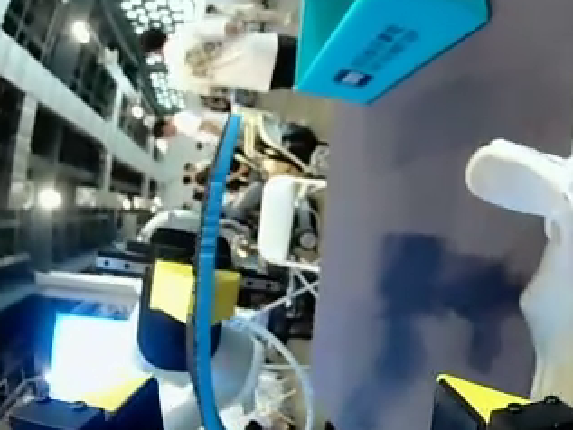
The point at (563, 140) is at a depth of 0.25 m.
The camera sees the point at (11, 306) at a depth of 5.21 m.
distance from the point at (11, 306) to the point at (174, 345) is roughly 6.97 m
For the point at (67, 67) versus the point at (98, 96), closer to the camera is the point at (67, 67).
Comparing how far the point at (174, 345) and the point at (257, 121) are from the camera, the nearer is the point at (174, 345).
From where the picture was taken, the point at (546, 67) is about 0.27 m away.
